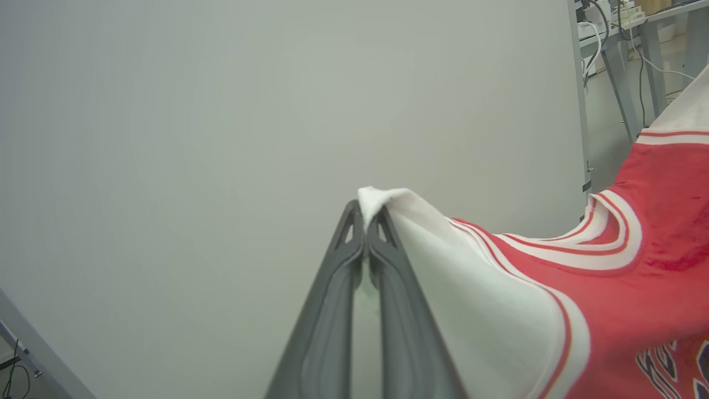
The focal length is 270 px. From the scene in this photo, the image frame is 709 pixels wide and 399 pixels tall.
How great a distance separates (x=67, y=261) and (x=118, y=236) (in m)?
0.068

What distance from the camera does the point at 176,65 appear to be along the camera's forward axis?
1.072ft

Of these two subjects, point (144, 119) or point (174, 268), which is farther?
point (174, 268)

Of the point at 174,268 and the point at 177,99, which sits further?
the point at 174,268

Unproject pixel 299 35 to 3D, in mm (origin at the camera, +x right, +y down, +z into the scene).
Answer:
(-74, -207, 362)

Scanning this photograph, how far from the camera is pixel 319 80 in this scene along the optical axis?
381mm

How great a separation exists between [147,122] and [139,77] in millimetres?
54

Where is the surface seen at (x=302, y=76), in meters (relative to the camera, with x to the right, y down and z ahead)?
(-0.071, -0.156, 0.373)

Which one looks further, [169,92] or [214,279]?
[214,279]

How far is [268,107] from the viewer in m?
0.367

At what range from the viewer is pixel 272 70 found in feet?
1.179

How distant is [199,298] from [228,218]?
129 millimetres

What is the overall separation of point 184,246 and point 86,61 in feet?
0.832

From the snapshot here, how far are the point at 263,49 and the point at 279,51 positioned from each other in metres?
0.021

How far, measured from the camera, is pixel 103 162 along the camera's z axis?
322 millimetres

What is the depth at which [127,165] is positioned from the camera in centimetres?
33.0

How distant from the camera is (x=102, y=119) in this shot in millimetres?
314

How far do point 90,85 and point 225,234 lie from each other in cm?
24.2

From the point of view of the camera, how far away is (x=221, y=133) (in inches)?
14.08

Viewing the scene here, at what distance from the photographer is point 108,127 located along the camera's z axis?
0.317 m

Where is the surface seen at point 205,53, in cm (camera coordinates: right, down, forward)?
(-18.7, -17.1, 33.4)
